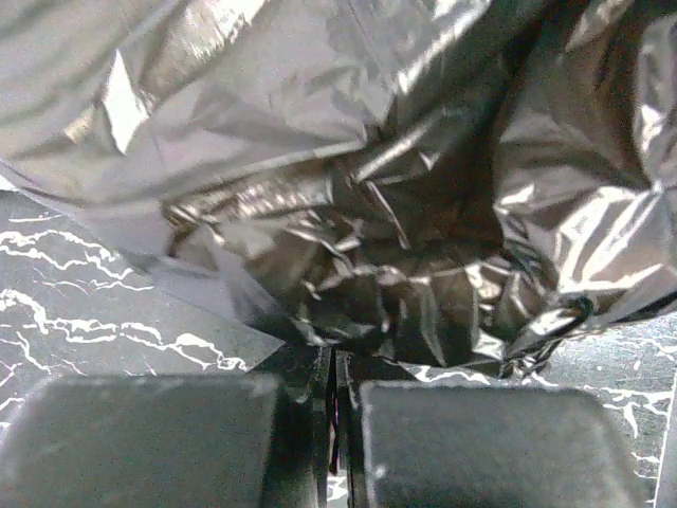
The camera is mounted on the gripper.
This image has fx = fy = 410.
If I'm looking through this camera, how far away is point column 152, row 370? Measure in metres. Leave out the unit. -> 0.339
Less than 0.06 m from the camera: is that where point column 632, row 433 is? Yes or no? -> Yes.
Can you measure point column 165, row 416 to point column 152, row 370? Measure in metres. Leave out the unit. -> 0.345
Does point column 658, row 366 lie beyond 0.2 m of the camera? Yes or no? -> Yes.
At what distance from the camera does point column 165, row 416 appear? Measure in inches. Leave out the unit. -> 1.4
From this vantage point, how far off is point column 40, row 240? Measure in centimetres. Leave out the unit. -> 36.2
